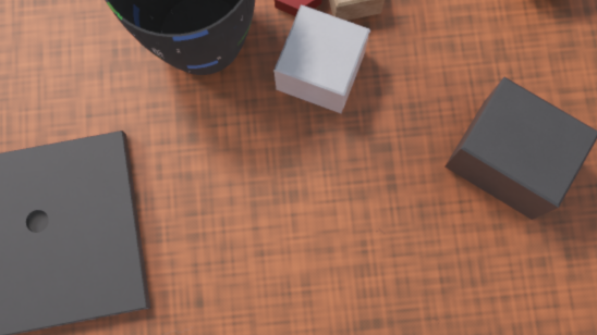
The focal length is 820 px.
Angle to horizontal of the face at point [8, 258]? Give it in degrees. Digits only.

0

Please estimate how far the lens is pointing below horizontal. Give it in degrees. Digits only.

80

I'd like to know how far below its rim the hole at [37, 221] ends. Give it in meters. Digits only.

0.004

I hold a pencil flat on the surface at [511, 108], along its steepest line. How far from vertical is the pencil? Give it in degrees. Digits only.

90

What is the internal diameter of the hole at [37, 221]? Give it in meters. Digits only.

0.011

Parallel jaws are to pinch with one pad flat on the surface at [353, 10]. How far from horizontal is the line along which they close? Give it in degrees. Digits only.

0

